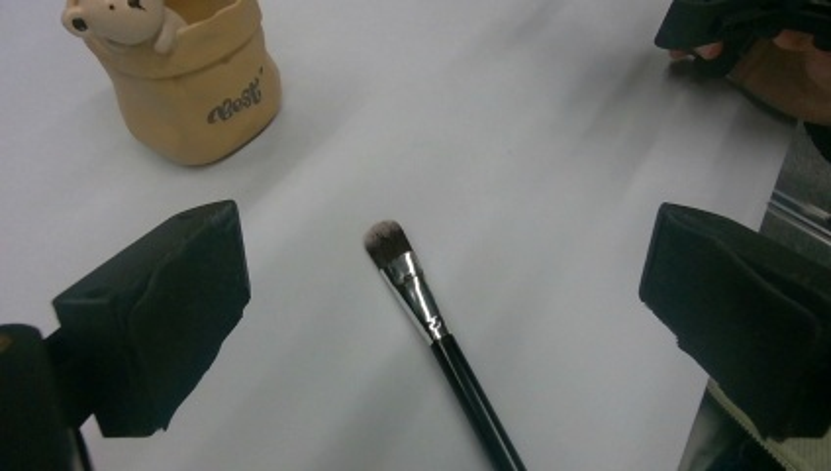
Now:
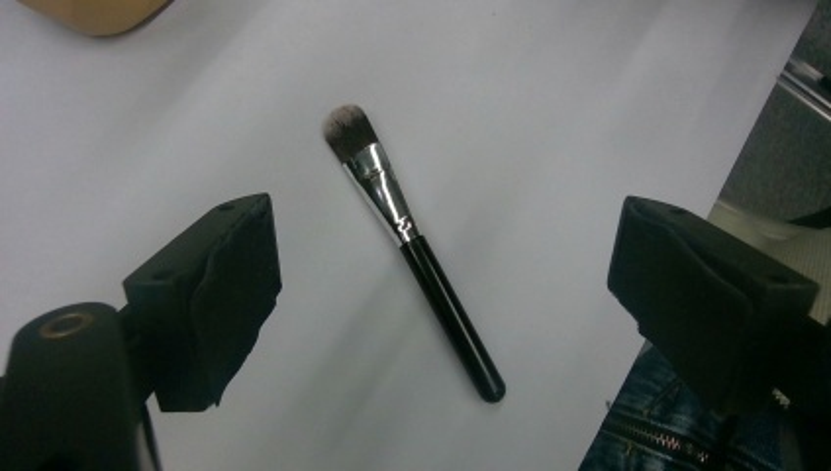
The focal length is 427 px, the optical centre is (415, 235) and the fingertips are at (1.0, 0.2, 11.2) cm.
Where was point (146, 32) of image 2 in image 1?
[224, 164]
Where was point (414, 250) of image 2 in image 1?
[444, 347]
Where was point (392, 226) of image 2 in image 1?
[424, 325]
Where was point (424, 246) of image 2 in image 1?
[453, 344]
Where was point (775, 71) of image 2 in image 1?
[763, 198]
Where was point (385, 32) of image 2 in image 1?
[419, 165]
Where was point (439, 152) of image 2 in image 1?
[467, 260]
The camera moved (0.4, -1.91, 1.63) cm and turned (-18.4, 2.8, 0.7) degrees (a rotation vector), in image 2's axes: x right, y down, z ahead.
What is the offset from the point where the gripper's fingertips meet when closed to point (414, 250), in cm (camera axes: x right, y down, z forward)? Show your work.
In image 1: (444, 347)
Lens distortion: small
With the camera's turn undone = (444, 347) rotated by (18.4, -2.8, -0.7) degrees = (423, 207)
Parallax in y = 207 − 250 = -43 px
Pixels from centre = 207 − 235 = -28 px
Depth = (focal length × move down − pixels from centre × move ahead) / parallax = (427 × (-1.91) − (-28) × 1.63) / (-43) = (-815.57 − (-45.64)) / (-43) = -769.93 / (-43) = 17.9 cm
Right of the camera = (x − centre x) × depth / focal length = (414 − 415) × 17.9 / 427 = 0.0 cm
Down from the camera = (y − centre y) × depth / focal length = (250 − 235) × 17.9 / 427 = 0.6 cm
From the fingertips = (right, down, depth) − fingertips = (0.0, 0.6, 17.9) − (1.0, 0.2, 11.2) = (-1.0, 0.4, 6.7) cm
Is that point where the fingertips would close? no
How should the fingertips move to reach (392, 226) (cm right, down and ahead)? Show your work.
In image 1: (424, 325)
Lens distortion: small
With the camera's turn undone = (424, 325) rotated by (18.4, -2.8, -0.7) degrees = (403, 186)
Parallax in y = 186 − 226 = -40 px
Pixels from centre = 186 − 235 = -49 px
Depth = (focal length × move down − pixels from centre × move ahead) / parallax = (427 × (-1.91) − (-49) × 1.63) / (-40) = (-815.57 − (-79.87)) / (-40) = -735.7 / (-40) = 18.4 cm
Right of the camera = (x − centre x) × depth / focal length = (392 − 415) × 18.4 / 427 = -1.0 cm
Down from the camera = (y − centre y) × depth / focal length = (226 − 235) × 18.4 / 427 = -0.4 cm
From the fingertips = (right, down, depth) − fingertips = (-1.0, -0.4, 18.4) − (1.0, 0.2, 11.2) = (-2.0, -0.6, 7.2) cm
Is that point where the fingertips would close? no
